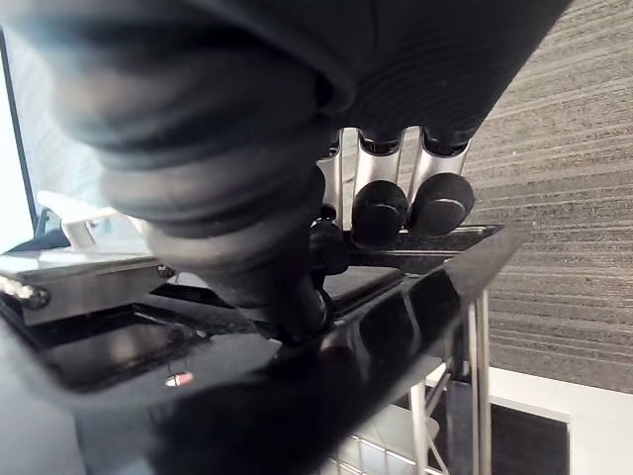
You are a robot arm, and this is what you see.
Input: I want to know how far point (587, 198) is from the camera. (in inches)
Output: Approximately 17.3 inches.
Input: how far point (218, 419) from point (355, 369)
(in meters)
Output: Approximately 0.035 meters.
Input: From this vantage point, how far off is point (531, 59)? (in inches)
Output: Approximately 16.8 inches.
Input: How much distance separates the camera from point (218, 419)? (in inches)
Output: Approximately 2.7 inches.
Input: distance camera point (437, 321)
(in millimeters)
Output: Approximately 95 millimeters.
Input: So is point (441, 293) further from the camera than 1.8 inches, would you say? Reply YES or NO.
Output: YES.
